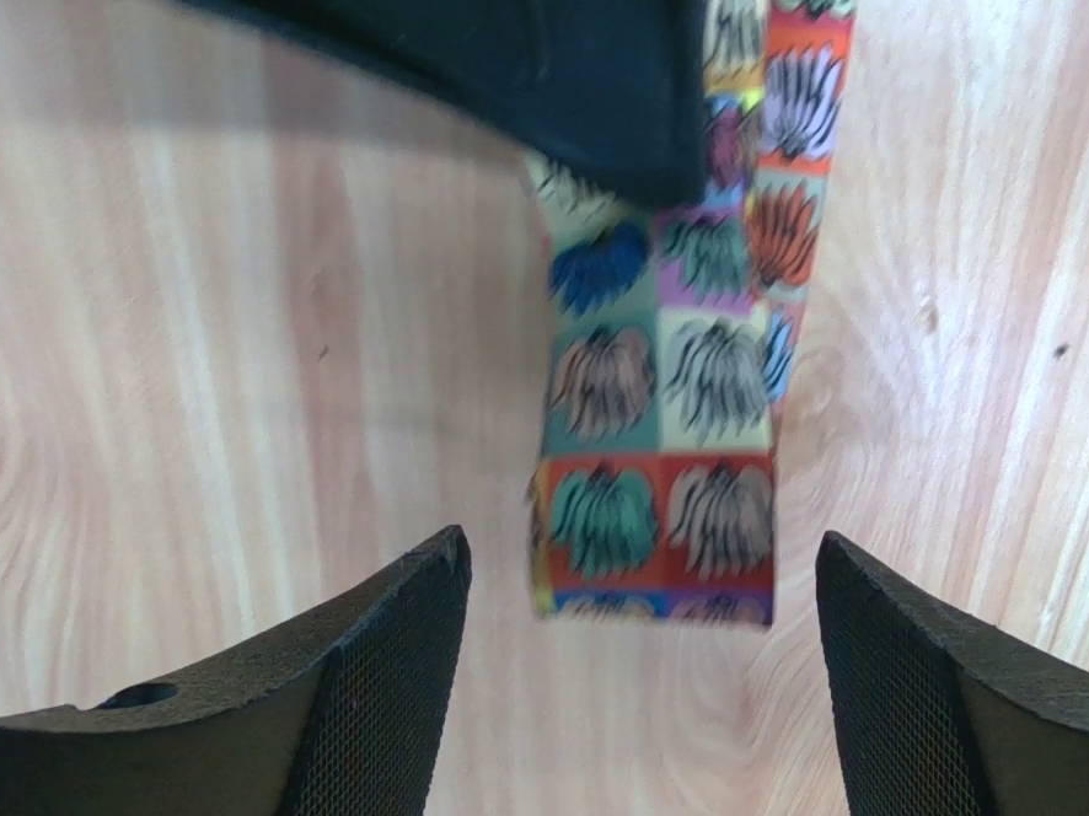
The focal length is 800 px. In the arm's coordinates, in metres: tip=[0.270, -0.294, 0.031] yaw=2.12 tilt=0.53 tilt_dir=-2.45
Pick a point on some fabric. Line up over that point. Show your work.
Fabric: at (680, 280)
Going straight down, the gripper lands at: (651, 497)
Gap right in the picture ≈ 0.006 m
Gap up in the picture ≈ 0.052 m
Picture right, in the arm's axes = (cos(yaw), sin(yaw)) = (cos(2.12), sin(2.12)) = (-0.522, 0.853)
Picture up, in the arm's axes = (-sin(yaw), cos(yaw)) = (-0.853, -0.522)
Move = gap right × picture right + gap up × picture up = 0.006 × (-0.522, 0.853) + 0.052 × (-0.853, -0.522) = (-0.047, -0.022) m
Target = tip + move = (0.270, -0.294) + (-0.047, -0.022) = (0.223, -0.316) m
Length of the move = √((-0.047)² + (-0.022)²) = 0.052 m
Lined up already (within 0.02 m)? 0.052 ≥ 0.02, so no
